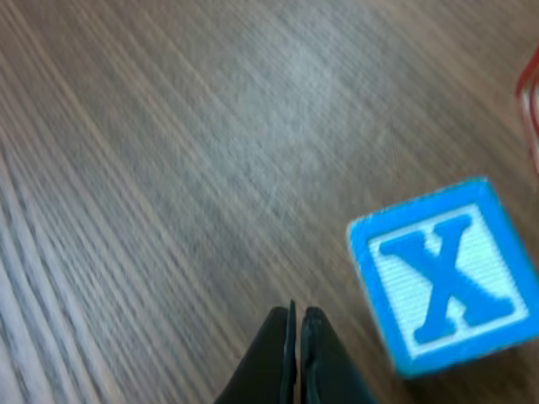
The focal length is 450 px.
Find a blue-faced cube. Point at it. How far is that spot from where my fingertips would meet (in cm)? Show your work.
Where the fingertips would meet: at (296, 328), depth ≈ 9.5 cm
Blue-faced cube: at (459, 301), depth ≈ 8.1 cm
Ahead = object depth - fingertip depth = 8.1 - 9.5 = -1.4 cm
Right of the fingertips ≈ 3.0 cm
Down from the fingertips ≈ -1.0 cm
Straight-line distance = sqrt(ahead^2 + right^2 + down^2) = sqrt((-1.4)^2 + 3.0^2 + (-1.0)^2) = 3.5 cm
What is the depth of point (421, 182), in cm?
12.0
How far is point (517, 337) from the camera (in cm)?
7.8
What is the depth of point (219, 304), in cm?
11.7
